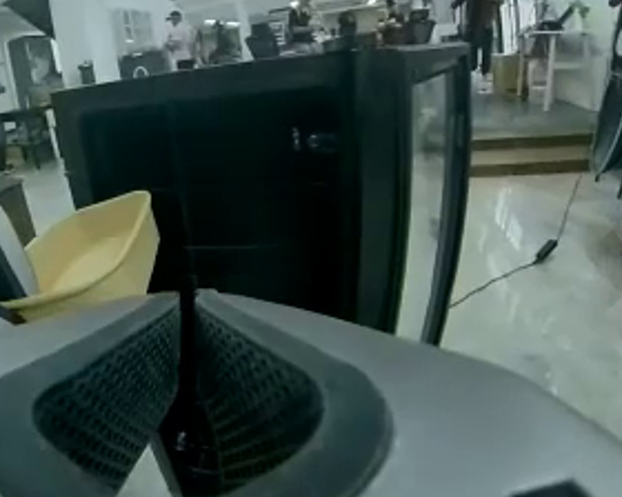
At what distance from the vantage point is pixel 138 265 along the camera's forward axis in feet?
0.770

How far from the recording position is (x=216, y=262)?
619 mm

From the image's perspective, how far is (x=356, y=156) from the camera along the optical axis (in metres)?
0.337

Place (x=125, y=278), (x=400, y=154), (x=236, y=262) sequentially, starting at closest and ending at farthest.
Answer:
(x=125, y=278)
(x=400, y=154)
(x=236, y=262)

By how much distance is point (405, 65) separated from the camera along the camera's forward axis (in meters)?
0.271

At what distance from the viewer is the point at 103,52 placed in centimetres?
291.9

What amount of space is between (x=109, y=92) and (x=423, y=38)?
4.694 metres

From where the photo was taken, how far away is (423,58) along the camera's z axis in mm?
311

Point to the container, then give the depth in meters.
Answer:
(94,247), 0.303 meters

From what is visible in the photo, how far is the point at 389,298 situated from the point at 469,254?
5.621 feet

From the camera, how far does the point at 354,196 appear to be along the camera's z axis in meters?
0.368

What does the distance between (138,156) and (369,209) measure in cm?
31.0

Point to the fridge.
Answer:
(249, 185)

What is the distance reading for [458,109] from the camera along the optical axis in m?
0.559

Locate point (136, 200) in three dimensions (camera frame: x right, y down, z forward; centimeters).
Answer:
(-16.4, -3.9, 29.4)

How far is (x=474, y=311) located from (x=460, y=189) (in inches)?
42.98

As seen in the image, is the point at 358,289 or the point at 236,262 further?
the point at 236,262

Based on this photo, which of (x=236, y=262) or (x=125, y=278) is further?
(x=236, y=262)

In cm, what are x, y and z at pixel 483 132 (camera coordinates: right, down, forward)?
(163.2, -94.6, 305.3)
